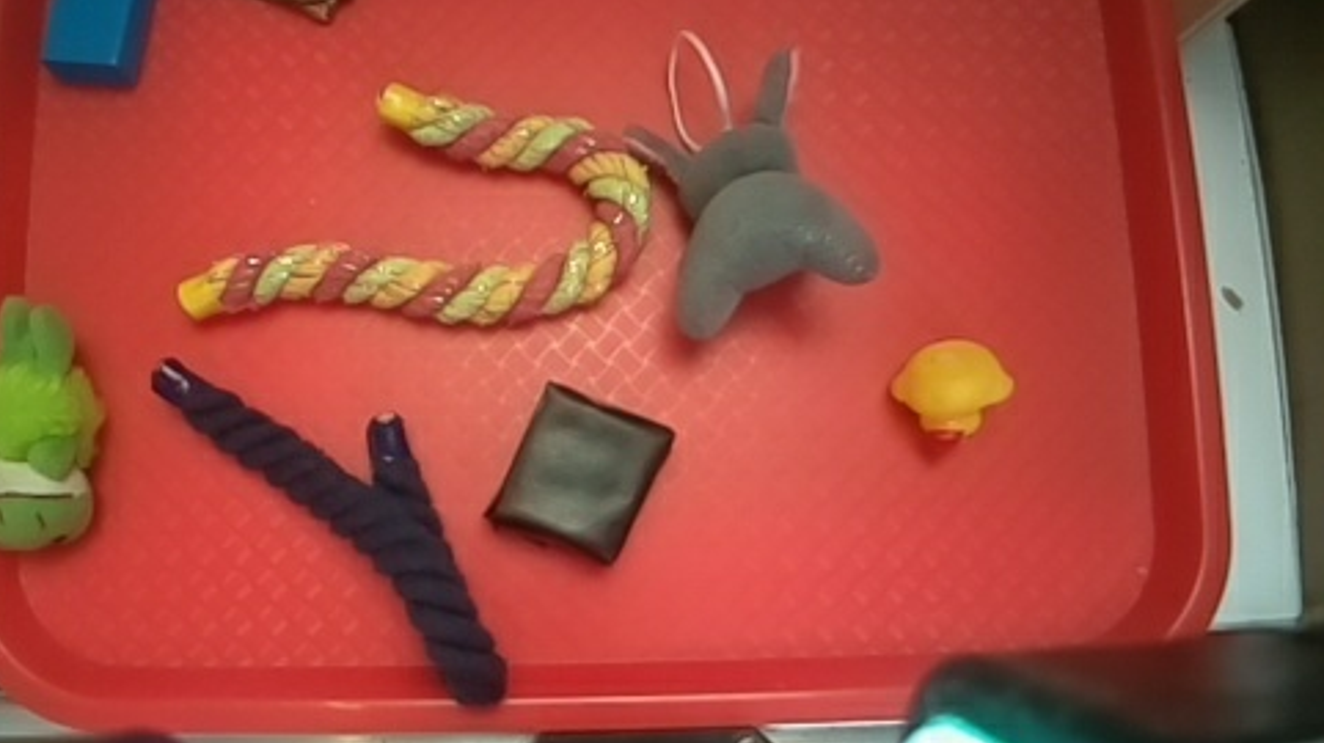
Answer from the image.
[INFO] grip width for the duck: 1.3 in
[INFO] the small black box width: 1.7 in
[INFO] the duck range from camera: 11.6 in
